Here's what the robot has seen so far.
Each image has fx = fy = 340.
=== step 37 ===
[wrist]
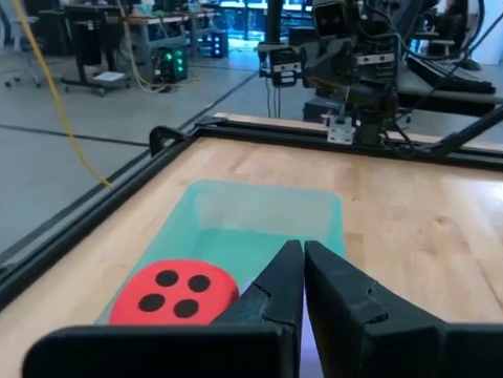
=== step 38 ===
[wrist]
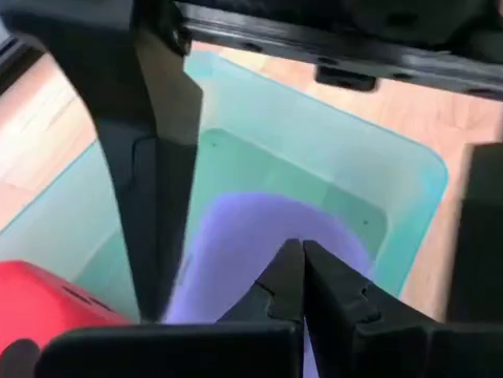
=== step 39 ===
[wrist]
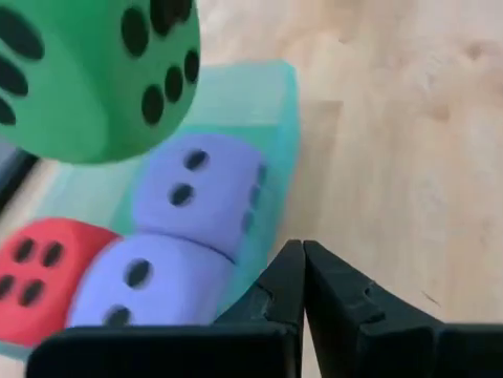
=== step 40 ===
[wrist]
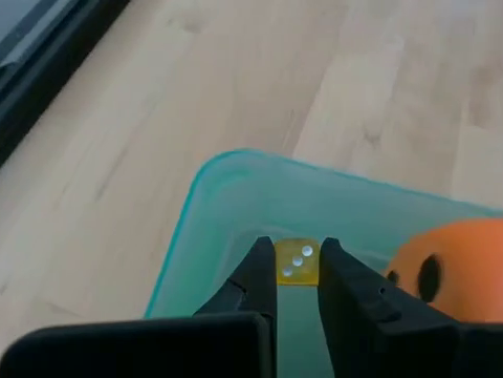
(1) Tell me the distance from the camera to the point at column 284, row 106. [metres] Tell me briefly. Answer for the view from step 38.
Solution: Approximately 0.253 metres.
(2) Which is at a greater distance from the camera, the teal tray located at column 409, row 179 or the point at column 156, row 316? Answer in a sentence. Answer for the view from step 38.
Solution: That's the teal tray located at column 409, row 179.
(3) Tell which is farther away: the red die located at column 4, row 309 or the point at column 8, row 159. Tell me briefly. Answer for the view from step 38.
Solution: Farther: the point at column 8, row 159
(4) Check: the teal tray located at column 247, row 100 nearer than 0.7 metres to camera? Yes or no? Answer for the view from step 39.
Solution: yes
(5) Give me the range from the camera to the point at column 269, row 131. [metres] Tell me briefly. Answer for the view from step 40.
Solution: 0.200 metres.
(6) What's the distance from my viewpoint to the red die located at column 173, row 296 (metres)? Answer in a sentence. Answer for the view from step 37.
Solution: That's 0.244 metres.
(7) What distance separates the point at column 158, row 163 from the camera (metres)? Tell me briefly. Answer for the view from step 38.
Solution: 0.080 metres, roughly.
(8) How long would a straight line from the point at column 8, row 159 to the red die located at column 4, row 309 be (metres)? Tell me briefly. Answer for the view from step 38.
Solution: About 0.179 metres, straight-line.
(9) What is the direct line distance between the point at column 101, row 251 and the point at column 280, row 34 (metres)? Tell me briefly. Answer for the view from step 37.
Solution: Approximately 0.969 metres.
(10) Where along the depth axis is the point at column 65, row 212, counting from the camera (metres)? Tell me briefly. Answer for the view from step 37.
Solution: About 2.026 metres.
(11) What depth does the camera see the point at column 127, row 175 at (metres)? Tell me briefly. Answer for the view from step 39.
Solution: 0.349 metres or so.
